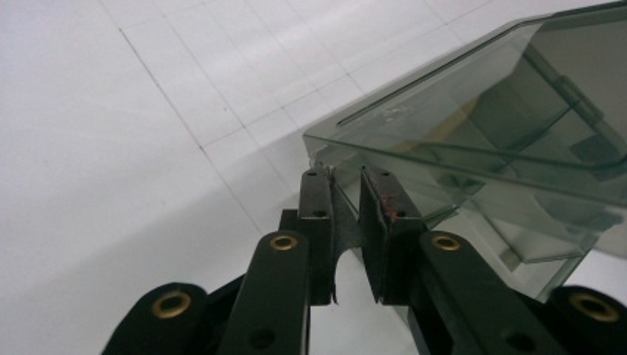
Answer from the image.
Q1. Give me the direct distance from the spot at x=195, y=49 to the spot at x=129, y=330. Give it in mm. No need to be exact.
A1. It's about 209 mm.

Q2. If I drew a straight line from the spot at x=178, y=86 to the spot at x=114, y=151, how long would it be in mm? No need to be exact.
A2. approx 57 mm

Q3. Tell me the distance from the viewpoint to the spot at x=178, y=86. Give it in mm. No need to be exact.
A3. About 207 mm from the camera.

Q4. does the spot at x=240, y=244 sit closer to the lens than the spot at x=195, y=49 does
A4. Yes

